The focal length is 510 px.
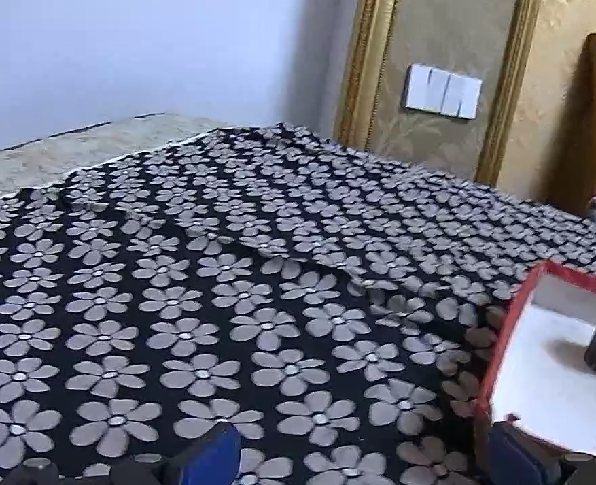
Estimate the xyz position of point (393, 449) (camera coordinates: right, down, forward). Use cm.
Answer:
(4.0, 8.8, 20.2)

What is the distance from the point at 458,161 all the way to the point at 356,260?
2.592ft

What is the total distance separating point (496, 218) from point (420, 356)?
31.1cm

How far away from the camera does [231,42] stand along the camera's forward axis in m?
0.926

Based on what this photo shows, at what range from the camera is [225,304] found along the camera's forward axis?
299 mm

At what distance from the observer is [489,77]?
1.013 metres

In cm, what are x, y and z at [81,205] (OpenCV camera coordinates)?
(-18.3, -3.5, 40.3)

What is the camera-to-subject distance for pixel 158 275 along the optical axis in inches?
12.56

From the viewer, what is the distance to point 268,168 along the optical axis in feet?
1.875

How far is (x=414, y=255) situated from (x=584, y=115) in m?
1.016

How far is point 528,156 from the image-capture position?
1.163 metres

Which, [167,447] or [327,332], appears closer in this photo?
[167,447]

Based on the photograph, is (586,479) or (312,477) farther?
(312,477)

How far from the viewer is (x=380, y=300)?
0.321 m

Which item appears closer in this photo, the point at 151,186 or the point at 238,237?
the point at 238,237

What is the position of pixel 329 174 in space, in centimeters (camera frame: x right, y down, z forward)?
(3.5, -7.8, 58.3)

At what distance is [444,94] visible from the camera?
0.996 m

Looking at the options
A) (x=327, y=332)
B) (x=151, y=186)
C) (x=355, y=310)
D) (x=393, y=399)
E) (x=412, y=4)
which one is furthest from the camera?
(x=412, y=4)

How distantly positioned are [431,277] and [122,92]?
729 millimetres

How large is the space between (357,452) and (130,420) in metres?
0.096

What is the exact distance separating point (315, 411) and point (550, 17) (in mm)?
1181

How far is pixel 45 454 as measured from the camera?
168mm

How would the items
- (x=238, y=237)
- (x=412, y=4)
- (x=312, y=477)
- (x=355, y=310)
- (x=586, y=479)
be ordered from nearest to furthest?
(x=586, y=479)
(x=312, y=477)
(x=355, y=310)
(x=238, y=237)
(x=412, y=4)
